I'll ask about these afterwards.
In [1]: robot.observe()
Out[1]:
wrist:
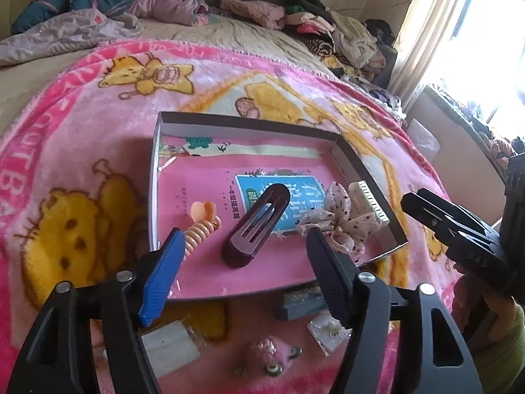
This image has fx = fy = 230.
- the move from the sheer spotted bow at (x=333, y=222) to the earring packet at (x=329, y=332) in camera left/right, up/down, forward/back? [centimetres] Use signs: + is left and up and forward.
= [+1.9, -9.8, -7.1]
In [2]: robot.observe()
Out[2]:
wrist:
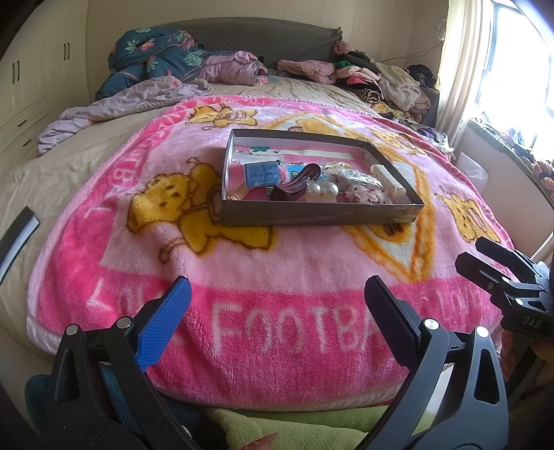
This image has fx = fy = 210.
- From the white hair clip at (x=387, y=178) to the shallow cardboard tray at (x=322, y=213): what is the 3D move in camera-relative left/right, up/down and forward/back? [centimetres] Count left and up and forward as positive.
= [+13.0, -6.1, -6.0]
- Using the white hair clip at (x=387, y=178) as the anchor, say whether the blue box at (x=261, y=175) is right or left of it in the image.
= left
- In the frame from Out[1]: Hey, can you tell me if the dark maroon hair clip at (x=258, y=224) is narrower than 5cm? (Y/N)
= Y
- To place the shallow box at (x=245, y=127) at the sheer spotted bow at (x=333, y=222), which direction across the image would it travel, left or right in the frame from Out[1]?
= right
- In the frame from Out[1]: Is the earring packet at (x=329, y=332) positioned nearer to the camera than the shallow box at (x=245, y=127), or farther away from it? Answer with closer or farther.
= closer
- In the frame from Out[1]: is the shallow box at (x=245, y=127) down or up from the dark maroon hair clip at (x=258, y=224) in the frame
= up
